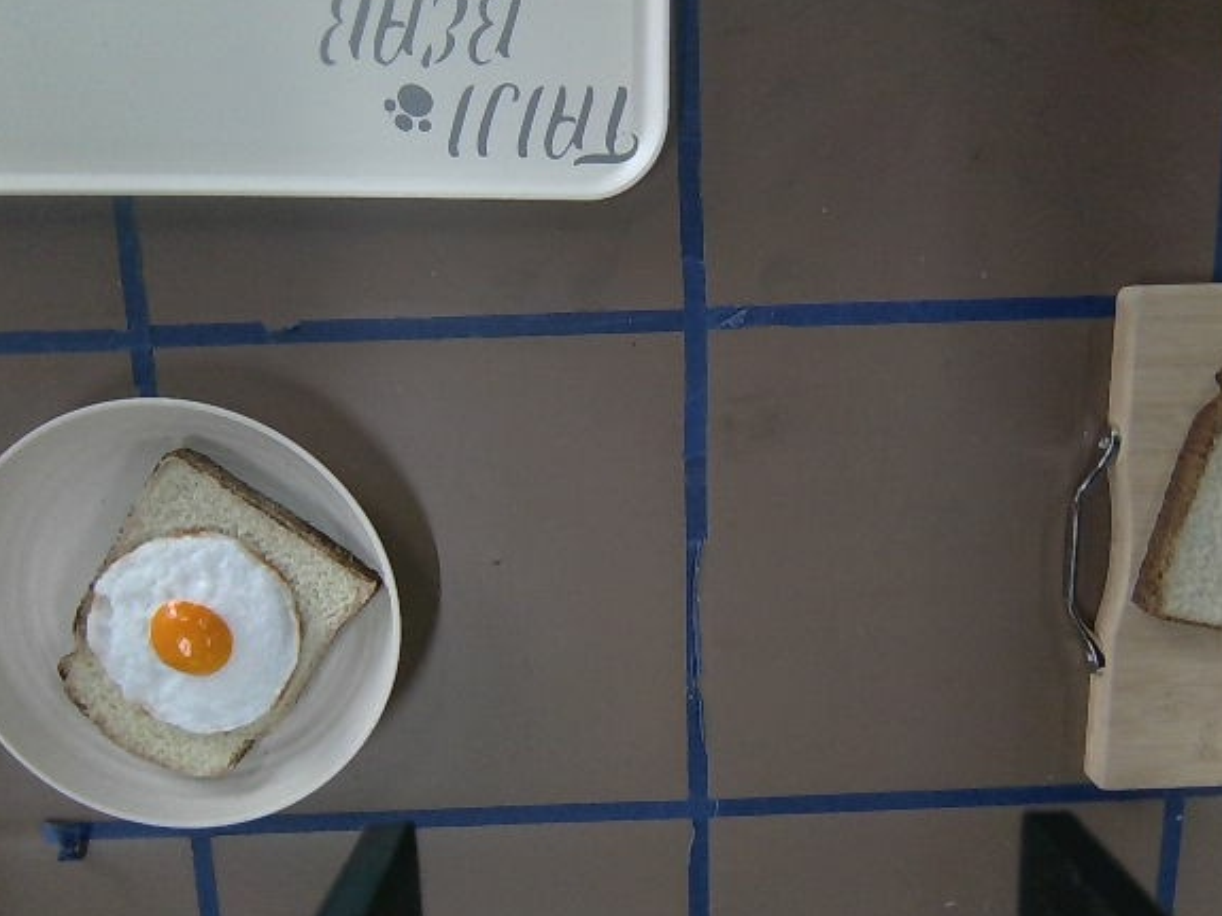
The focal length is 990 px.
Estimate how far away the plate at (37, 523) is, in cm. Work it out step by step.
Real size ≈ 19.7 cm
Opposite edges: (178, 400), (178, 825)
Size in pixels = 825 − 400 = 425 px
Depth = focal length × real size ÷ size in pixels = 990 × 19.7 ÷ 425 = 45.9 cm
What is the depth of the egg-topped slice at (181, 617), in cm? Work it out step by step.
Real size ≈ 9.1 cm
Opposite edges: (113, 563), (277, 694)
Size in pixels = √((277 − 113)² + (694 − 563)²) = 210 px
Depth = focal length × real size ÷ size in pixels = 990 × 9.1 ÷ 210 = 42.9 cm
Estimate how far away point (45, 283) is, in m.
0.430
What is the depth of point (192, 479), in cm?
42.7
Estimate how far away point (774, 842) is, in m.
0.488
